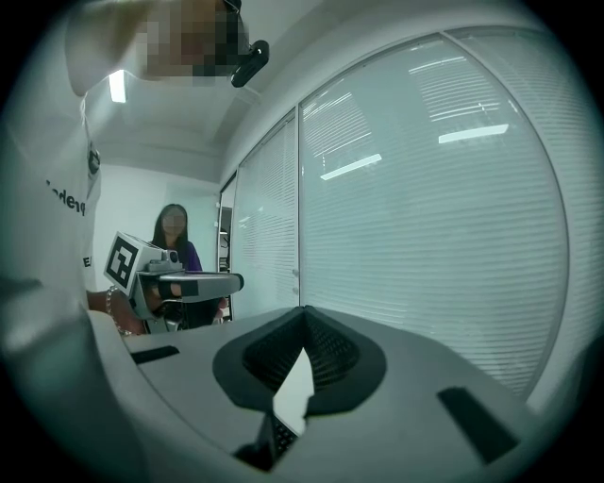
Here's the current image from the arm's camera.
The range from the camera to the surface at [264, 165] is 108.6cm.
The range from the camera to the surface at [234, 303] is 136.1cm.
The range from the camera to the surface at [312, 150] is 70.7cm.
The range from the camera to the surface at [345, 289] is 55.4cm.
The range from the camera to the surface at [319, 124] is 67.5cm.
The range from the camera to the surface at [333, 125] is 60.6cm.
